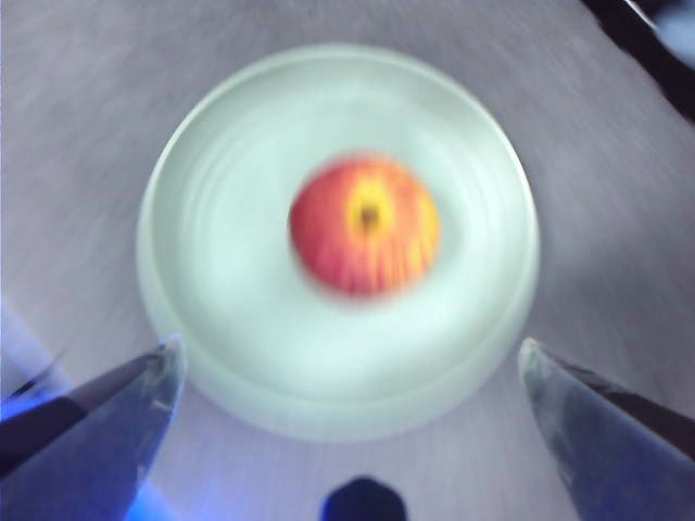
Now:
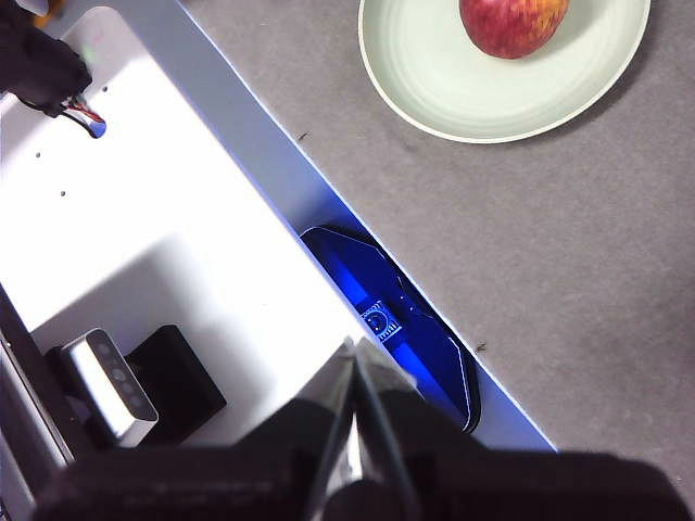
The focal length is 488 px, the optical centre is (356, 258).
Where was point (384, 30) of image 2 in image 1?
[199, 217]
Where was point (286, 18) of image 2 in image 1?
[45, 174]
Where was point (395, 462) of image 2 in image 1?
on the gripper
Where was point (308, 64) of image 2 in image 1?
[77, 251]
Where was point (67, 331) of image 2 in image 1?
out of view
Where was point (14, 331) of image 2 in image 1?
out of view
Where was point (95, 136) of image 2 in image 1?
out of view
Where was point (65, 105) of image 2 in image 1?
out of view
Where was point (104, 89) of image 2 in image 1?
out of view
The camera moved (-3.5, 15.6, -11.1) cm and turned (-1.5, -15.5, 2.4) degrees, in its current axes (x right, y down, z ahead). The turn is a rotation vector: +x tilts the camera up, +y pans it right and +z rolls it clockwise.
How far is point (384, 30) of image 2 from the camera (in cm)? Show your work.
Same point in image 1: (199, 217)
Lens distortion: small
Corrected for the turn = (199, 217) rotated by (1.5, 15.5, -2.4) degrees = (334, 210)
Shift in y = 210 - 30 = 180 px
Pixels from centre = 210 - 258 = -48 px
Depth = (focal length × move down - pixels from centre × move ahead) / shift = (488 × 15.6 - (-48) × (-11.1)) / 180 = (7612.8 - 532.8) / 180 = 7080 / 180 = 39.3 cm
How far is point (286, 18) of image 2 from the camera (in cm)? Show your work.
Same point in image 1: (45, 174)
Lens distortion: small
Corrected for the turn = (45, 174) rotated by (1.5, 15.5, -2.4) degrees = (203, 181)
Shift in y = 181 - 18 = 163 px
Pixels from centre = 181 - 258 = -77 px
Depth = (focal length × move down - pixels from centre × move ahead) / shift = (488 × 15.6 - (-77) × (-11.1)) / 163 = (7612.8 - 854.7) / 163 = 6758.1 / 163 = 41.5 cm
